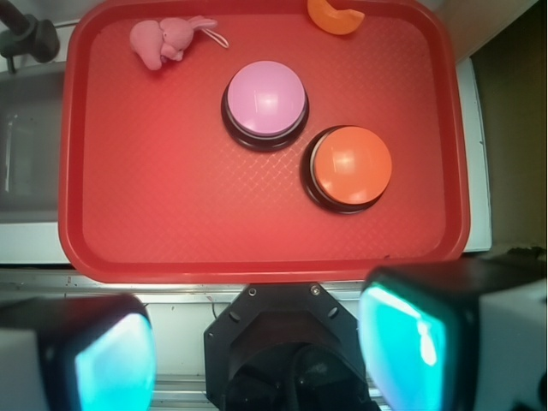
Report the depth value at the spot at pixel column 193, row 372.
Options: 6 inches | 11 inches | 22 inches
11 inches
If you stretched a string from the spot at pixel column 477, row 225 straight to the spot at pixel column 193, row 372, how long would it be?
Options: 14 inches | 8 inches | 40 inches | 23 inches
14 inches
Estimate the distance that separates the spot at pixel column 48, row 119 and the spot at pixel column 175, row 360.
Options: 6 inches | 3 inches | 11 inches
11 inches
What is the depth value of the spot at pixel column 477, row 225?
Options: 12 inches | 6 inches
12 inches
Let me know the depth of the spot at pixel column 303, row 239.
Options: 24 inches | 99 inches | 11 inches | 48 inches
11 inches
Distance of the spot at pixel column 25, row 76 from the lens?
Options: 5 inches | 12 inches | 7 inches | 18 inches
12 inches
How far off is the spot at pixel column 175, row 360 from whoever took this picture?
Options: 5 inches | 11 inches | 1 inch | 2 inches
11 inches
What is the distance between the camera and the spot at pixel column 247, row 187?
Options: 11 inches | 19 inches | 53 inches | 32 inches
11 inches
